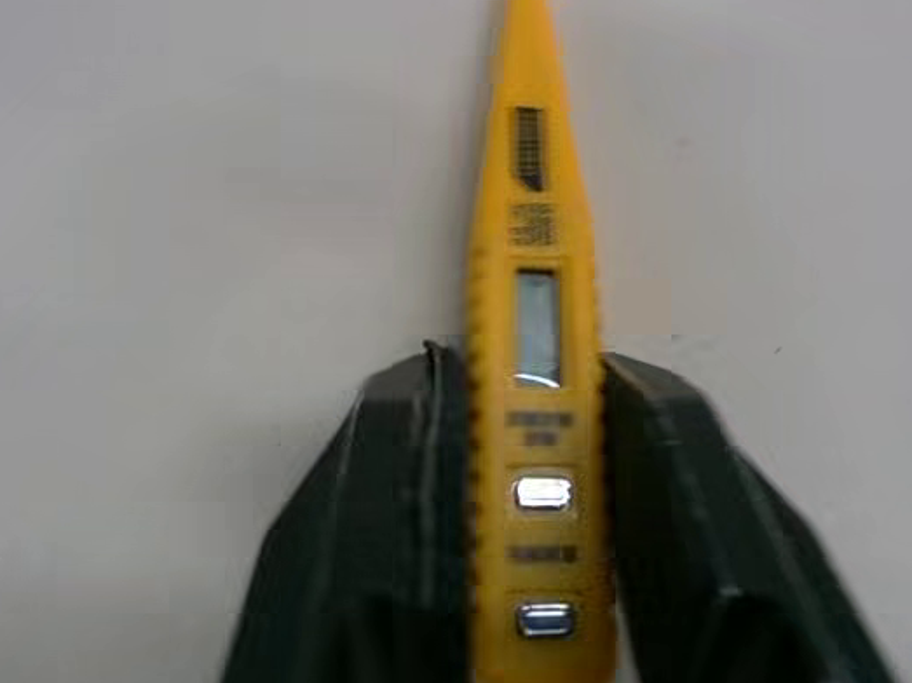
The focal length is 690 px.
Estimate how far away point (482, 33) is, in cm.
10.7
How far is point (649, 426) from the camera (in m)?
0.07
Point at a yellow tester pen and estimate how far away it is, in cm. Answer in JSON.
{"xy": [544, 624], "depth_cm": 7.8}
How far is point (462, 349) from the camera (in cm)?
9.0
